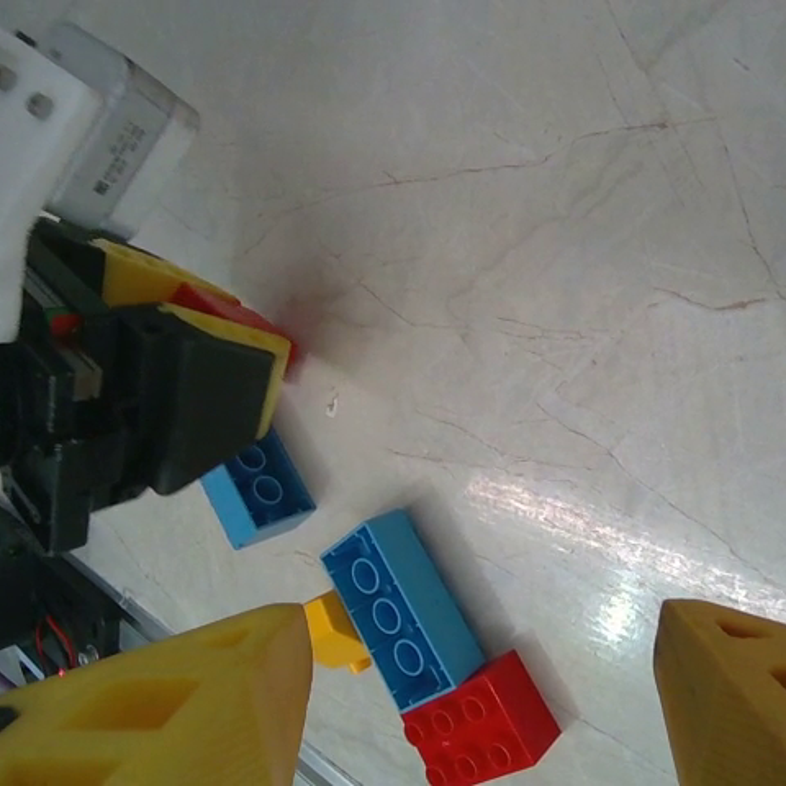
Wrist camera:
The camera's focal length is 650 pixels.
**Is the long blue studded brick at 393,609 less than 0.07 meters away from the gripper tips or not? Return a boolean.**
false

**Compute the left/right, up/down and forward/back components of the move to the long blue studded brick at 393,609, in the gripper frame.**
left 0.030 meters / down 0.101 meters / forward 0.108 meters

